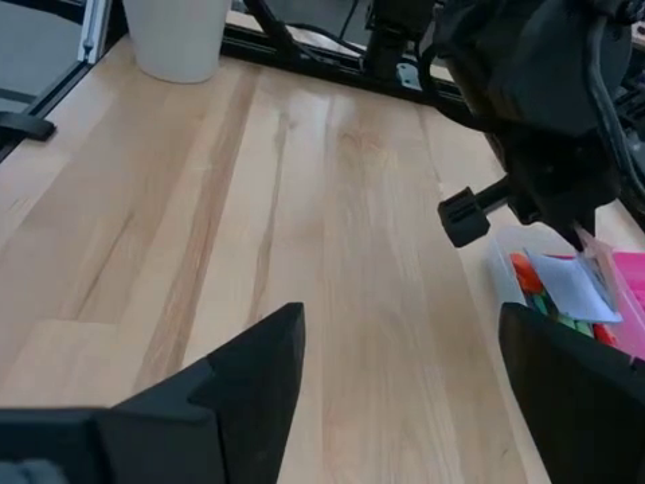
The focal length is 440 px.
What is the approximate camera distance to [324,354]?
0.318m

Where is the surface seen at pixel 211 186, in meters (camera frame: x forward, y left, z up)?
(0.424, 0.104, 0.053)

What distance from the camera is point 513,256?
0.398 m

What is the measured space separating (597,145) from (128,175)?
0.378 meters

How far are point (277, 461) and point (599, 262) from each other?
421 millimetres

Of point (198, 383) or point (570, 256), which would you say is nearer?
point (198, 383)

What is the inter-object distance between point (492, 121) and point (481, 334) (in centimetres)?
18.0

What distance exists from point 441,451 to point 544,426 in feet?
0.752

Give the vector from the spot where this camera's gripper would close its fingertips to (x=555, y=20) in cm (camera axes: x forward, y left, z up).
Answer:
(9.0, -9.1, 12.5)

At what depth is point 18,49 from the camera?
7.013 feet

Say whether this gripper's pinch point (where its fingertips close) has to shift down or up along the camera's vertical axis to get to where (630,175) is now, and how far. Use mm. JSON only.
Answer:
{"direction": "up", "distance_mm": 57}

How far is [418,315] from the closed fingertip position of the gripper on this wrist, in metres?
0.267

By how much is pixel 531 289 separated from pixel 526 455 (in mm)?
136

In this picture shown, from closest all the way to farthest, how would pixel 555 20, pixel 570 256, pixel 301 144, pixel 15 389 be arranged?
pixel 555 20
pixel 15 389
pixel 570 256
pixel 301 144

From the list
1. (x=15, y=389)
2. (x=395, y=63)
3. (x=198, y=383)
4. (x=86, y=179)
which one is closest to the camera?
(x=198, y=383)

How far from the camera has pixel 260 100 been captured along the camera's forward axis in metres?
0.563

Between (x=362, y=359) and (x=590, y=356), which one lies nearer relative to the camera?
(x=590, y=356)

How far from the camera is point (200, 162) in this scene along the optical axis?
0.447 meters

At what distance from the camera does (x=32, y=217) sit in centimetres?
35.4

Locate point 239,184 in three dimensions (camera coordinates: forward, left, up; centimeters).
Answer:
(43.4, 8.0, 5.6)

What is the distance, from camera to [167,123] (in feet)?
1.586

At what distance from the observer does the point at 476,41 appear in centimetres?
24.7

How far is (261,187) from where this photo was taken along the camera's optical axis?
0.440 m

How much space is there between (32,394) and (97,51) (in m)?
0.432

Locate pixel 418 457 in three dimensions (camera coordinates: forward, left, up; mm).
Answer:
(276, -63, -140)

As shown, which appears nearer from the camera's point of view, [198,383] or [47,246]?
[198,383]

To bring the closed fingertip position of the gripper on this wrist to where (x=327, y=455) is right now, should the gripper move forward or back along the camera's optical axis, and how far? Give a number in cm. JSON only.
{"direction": "forward", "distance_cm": 15.9}
